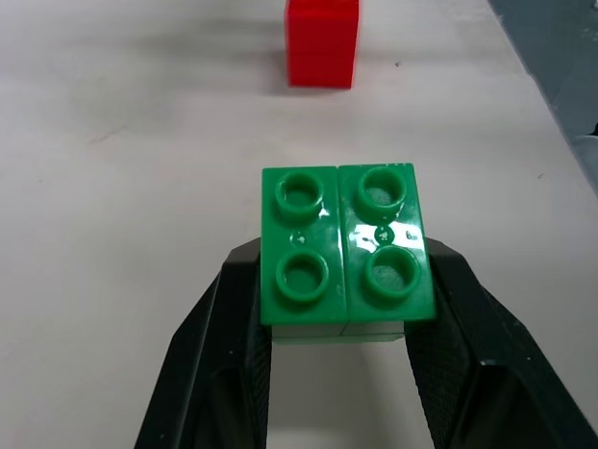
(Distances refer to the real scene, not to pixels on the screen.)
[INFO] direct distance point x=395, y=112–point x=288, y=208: 11.3 cm
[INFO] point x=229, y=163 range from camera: 15.3 cm
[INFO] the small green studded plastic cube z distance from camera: 7.5 cm
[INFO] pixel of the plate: not in the image
